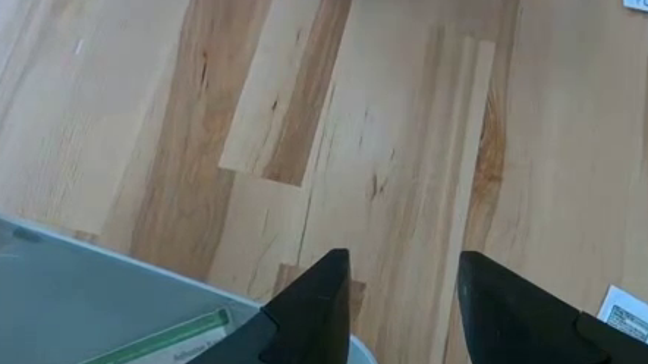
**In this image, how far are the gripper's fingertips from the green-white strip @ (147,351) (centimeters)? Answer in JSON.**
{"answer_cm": 16.1}

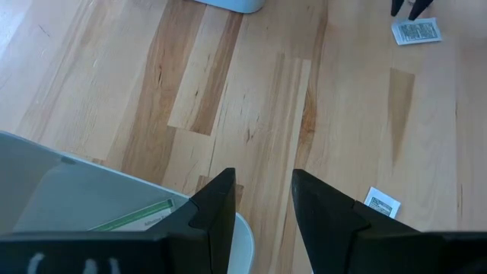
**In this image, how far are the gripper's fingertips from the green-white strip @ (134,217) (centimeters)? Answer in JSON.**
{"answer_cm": 15.9}

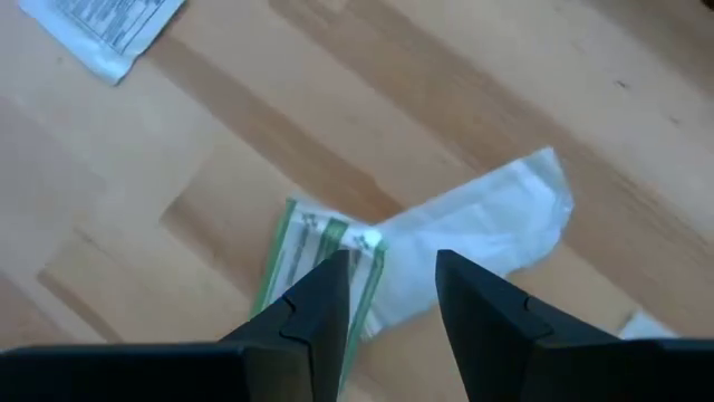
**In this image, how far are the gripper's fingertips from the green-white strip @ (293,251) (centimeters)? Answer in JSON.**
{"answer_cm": 4.2}

